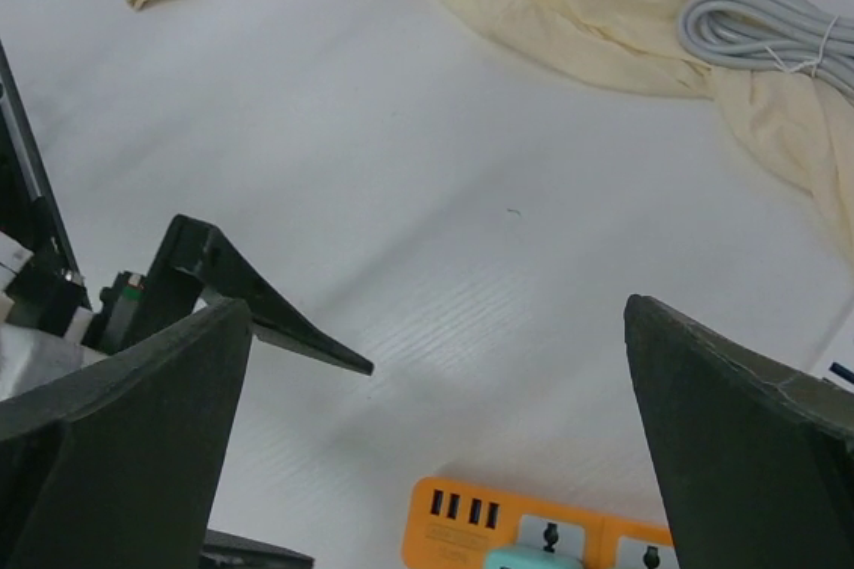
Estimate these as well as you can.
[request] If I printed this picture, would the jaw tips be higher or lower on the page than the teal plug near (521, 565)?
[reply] higher
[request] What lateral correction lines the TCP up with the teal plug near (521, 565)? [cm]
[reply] right 3.7 cm
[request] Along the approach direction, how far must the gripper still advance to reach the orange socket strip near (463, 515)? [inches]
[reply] about 0.8 in
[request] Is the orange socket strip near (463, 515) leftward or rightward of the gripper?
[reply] right
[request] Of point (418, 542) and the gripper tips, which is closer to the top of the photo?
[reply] the gripper tips
